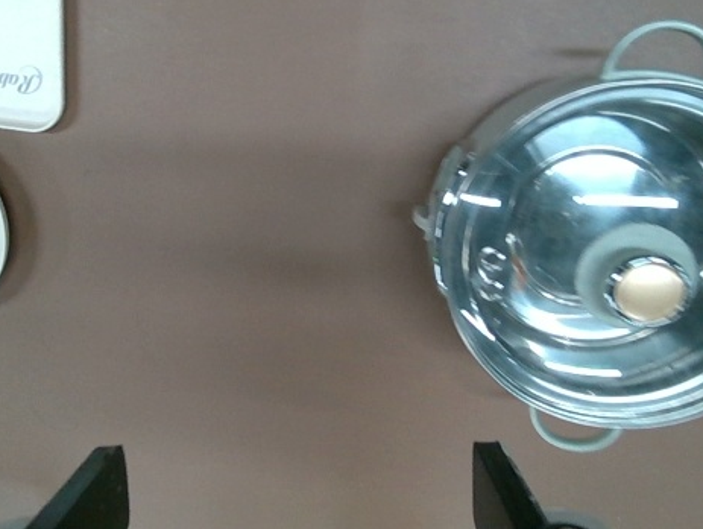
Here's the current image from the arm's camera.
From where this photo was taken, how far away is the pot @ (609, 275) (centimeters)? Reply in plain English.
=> The depth of the pot @ (609, 275) is 35.5 cm.
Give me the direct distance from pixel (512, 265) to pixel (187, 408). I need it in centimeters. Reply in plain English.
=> A string stretched from pixel (512, 265) to pixel (187, 408) would measure 38.1 cm.
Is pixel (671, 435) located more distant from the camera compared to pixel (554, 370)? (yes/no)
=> Yes
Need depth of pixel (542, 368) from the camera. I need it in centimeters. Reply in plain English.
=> Relative to the camera, pixel (542, 368) sits at a depth of 44.7 cm.
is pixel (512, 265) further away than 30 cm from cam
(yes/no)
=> Yes
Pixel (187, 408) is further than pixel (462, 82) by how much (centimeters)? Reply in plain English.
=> The depth offset of pixel (187, 408) relative to pixel (462, 82) is 14.0 cm.
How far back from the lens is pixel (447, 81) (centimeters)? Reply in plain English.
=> The estimated depth of pixel (447, 81) from the camera is 50.1 cm.
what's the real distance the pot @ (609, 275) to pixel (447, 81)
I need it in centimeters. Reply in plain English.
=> The pot @ (609, 275) and pixel (447, 81) are 23.1 cm apart.
